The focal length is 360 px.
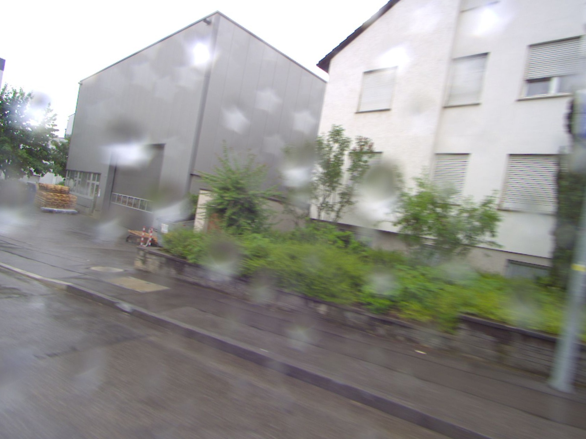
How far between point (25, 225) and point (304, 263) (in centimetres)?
1574

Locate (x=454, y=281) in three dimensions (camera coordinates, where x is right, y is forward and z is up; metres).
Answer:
(2.49, 5.69, -0.92)

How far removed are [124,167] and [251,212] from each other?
18.0 metres

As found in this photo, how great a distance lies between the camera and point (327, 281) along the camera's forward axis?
6115 mm

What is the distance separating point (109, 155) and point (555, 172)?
992 inches

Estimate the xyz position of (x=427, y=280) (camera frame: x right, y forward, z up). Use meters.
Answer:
(2.37, 6.46, -1.04)

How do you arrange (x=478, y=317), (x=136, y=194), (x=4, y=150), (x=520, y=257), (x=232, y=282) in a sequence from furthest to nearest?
(x=4, y=150) > (x=136, y=194) > (x=520, y=257) > (x=232, y=282) > (x=478, y=317)

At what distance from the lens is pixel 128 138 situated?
23.0 meters

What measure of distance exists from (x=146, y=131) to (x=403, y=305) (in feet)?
64.0

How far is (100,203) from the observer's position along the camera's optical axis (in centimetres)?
2503

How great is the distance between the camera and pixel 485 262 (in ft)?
32.0

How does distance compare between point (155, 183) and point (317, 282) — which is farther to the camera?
point (155, 183)

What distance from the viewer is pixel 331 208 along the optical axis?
10.9 metres

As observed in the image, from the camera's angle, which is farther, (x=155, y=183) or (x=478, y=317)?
(x=155, y=183)

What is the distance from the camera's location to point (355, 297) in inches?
239

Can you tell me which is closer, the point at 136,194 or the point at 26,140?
the point at 136,194

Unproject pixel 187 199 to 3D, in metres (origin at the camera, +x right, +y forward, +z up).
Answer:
(-4.80, 16.20, 0.86)

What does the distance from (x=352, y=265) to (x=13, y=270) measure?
272 inches

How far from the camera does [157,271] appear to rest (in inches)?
312

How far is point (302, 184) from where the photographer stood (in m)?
11.0

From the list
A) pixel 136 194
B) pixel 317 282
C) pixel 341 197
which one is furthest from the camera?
pixel 136 194

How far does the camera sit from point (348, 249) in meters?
7.56

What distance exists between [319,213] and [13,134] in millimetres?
34303
